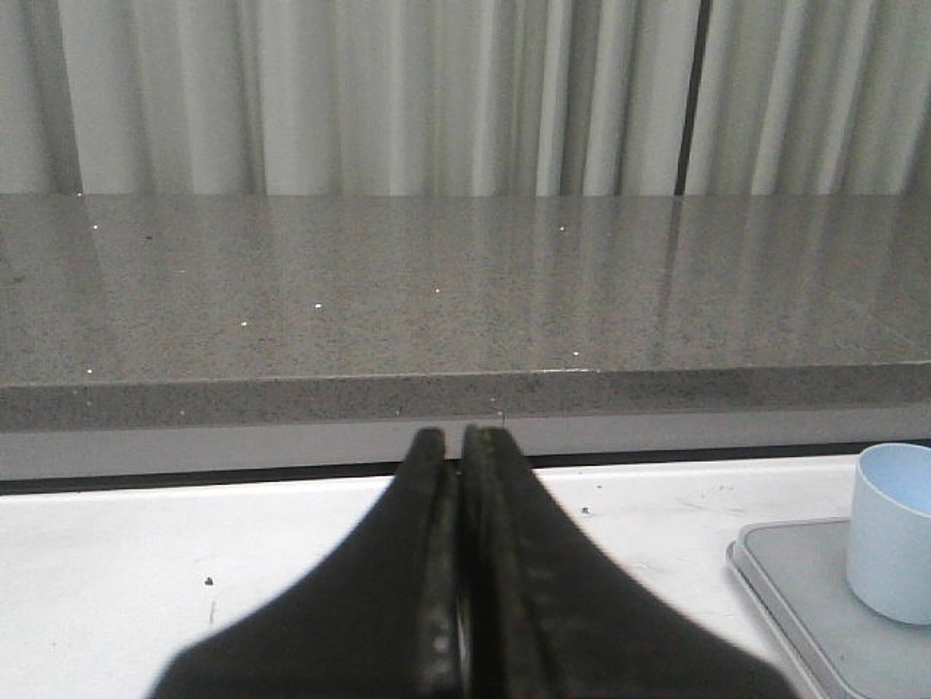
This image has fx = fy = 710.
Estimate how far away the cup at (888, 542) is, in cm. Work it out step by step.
True size ≈ 9.8 cm
Edge pixels: (888, 444), (888, 616)
Apparent size = 616 - 444 = 172 px
Depth = focal length × true size / apparent size = 710 × 9.8 / 172 = 40.5 cm
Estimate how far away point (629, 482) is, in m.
0.61
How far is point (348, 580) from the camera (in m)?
0.07
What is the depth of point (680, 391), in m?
0.60
